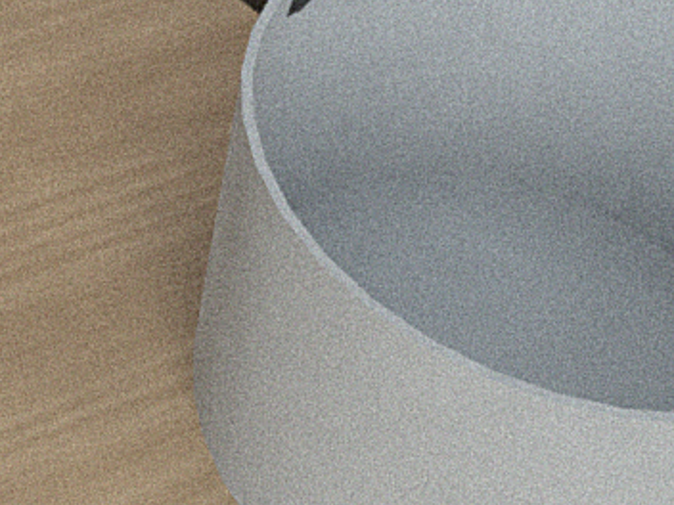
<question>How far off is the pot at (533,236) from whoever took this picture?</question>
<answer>Somewhere near 25.9 inches.</answer>
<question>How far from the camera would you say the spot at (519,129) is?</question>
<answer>Looks like 25.8 inches.</answer>
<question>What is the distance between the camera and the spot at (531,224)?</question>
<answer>The depth is 26.0 inches.</answer>
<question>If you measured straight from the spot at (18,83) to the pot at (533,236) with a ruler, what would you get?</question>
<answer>The distance is about 7.2 inches.</answer>
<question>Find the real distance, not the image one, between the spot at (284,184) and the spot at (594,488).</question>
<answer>Around 7.3 inches, point to point.</answer>
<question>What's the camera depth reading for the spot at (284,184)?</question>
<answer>Close to 24.6 inches.</answer>
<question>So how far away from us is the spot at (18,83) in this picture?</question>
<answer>Estimated at 26.2 inches.</answer>
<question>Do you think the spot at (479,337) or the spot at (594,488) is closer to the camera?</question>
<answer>The spot at (594,488) is nearer the lens.</answer>
